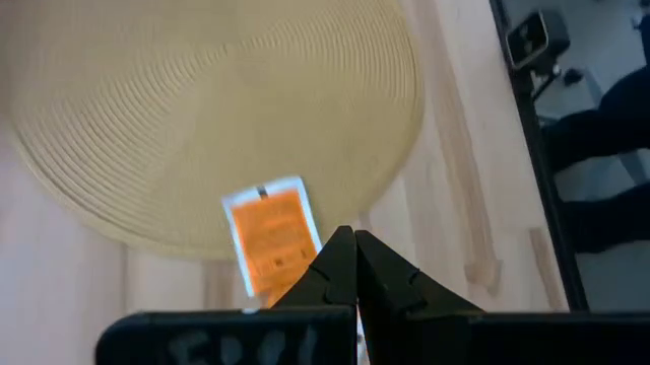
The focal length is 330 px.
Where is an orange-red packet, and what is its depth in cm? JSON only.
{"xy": [274, 232], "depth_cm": 26.5}
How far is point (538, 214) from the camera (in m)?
0.319
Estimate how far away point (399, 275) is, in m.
0.072
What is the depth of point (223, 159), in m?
0.276
